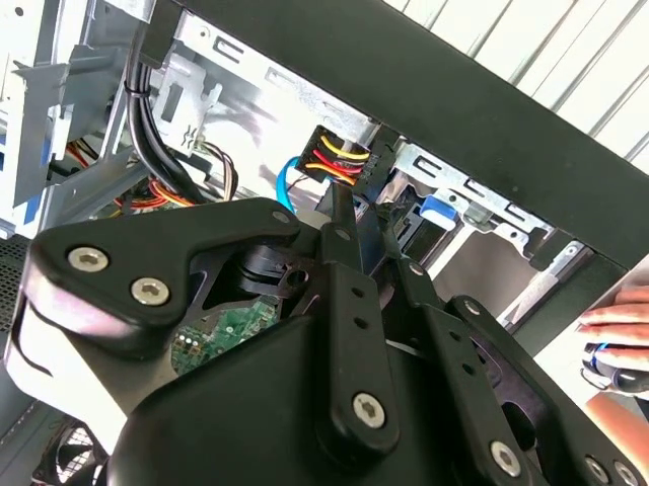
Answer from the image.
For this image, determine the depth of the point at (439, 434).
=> about 7.3cm
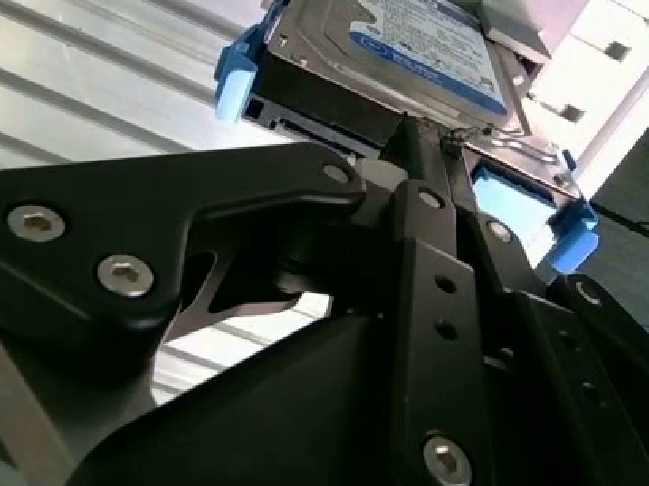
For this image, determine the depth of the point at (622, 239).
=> about 133.8cm
